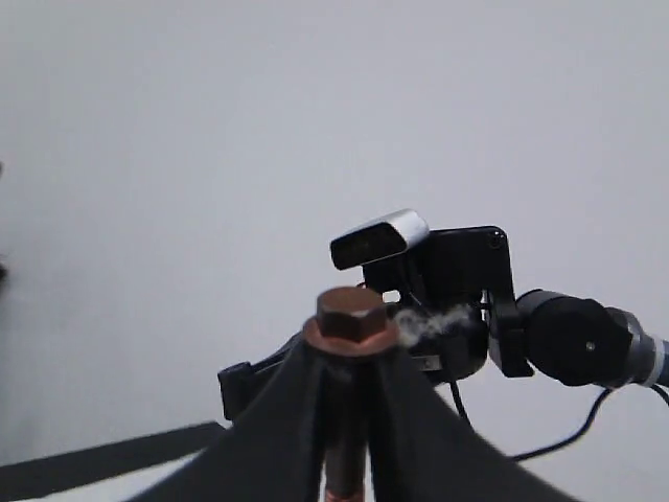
Query: Can you estimate how far the surface at column 379, row 309 is from the surface at column 183, row 272?
Result: Roughly 68.4 cm
Query: is the copper-coloured hex-head bolt at column 350, row 319 behind the surface at column 356, row 123 depth-wise
(yes/no)
Result: No
Query: For my depth test, please say which of the surface at column 146, row 169 and the surface at column 650, row 162 is the farther object.
Result: The surface at column 146, row 169
Query: Report the depth value at the surface at column 379, row 309.
Result: Roughly 10.1 cm
Query: Work out how far the copper-coloured hex-head bolt at column 350, row 319 is from the surface at column 49, row 51.
Result: Roughly 84.6 cm
